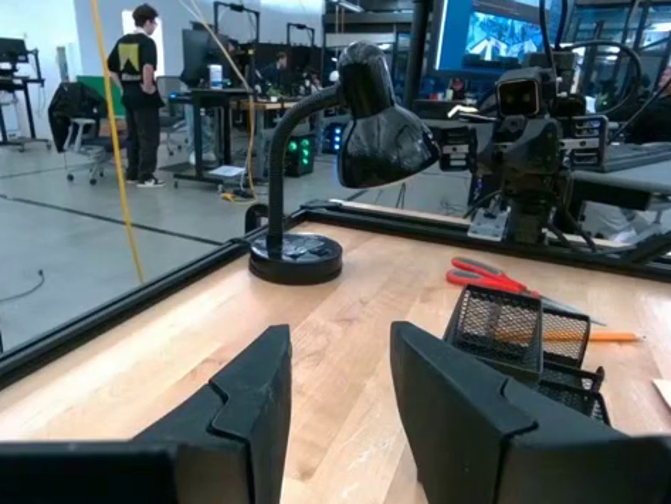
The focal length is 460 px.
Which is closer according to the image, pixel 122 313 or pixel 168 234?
pixel 122 313

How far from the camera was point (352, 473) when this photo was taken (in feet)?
0.97

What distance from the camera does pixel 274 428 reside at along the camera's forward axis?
0.07 meters

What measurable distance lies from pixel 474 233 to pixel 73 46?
6510 millimetres

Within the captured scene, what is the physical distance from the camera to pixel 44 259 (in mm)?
2730

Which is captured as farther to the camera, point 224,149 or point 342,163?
point 224,149

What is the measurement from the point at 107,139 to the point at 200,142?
102.3cm

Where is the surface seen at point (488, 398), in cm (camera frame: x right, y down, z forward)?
(2.3, 2.2, 7.0)

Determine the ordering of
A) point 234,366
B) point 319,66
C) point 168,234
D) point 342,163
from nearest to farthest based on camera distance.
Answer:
1. point 234,366
2. point 342,163
3. point 168,234
4. point 319,66

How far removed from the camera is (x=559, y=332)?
438mm

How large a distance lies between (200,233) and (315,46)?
303.8 cm

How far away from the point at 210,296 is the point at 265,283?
0.245ft

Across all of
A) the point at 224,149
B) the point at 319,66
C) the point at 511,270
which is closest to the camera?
the point at 511,270

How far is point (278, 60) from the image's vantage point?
5.00m

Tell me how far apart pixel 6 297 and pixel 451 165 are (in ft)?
8.15

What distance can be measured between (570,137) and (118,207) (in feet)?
13.08

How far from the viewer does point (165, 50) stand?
4.97m

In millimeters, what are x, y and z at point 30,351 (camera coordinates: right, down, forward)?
(-253, 83, 357)

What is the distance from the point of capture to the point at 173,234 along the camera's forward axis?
3302 mm

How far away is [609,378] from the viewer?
42.8 centimetres

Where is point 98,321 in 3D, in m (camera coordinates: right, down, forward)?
(-0.226, 0.066, 0.418)

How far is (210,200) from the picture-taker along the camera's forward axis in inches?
167.14

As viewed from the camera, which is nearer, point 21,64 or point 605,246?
point 605,246
